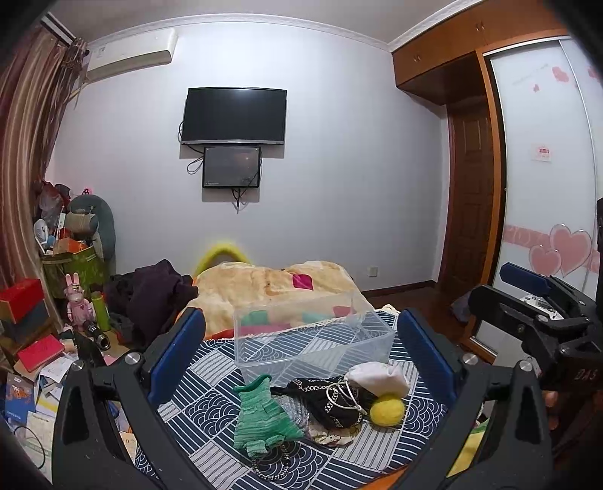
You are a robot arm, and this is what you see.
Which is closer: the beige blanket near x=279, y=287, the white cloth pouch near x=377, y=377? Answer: The white cloth pouch is in front.
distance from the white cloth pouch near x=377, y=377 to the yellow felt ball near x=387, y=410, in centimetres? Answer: I'd say 5.3 centimetres.
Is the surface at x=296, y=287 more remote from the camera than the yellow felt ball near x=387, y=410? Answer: Yes.
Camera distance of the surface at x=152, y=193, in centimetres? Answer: About 134.0 centimetres.
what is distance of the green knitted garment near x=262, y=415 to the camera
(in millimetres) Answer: That's 208 millimetres.
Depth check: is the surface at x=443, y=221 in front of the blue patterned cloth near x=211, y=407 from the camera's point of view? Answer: No.
